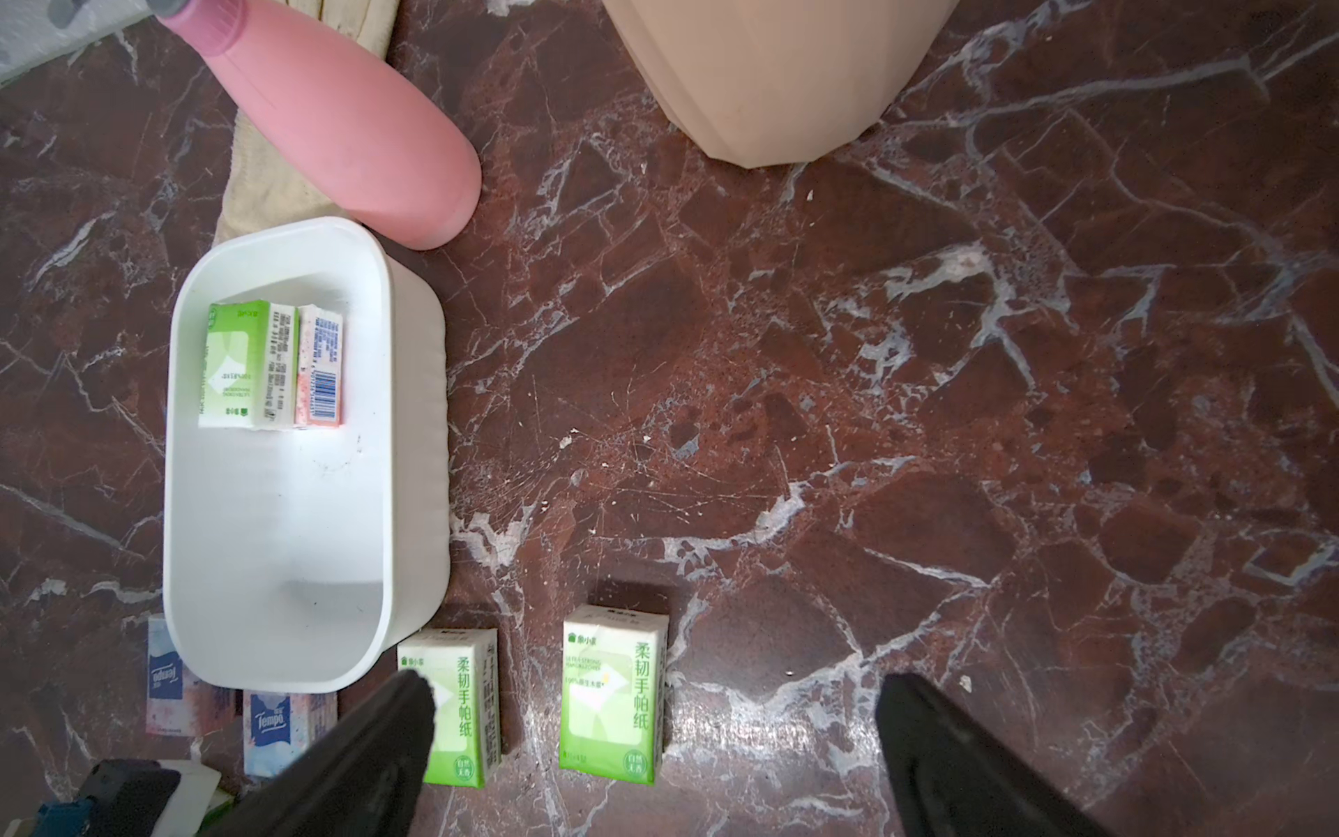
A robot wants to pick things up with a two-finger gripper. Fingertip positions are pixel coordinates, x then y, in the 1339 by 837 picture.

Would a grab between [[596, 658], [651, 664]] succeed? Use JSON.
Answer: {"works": false, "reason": "too_narrow"}

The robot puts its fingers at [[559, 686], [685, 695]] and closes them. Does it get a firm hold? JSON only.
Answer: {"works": true}

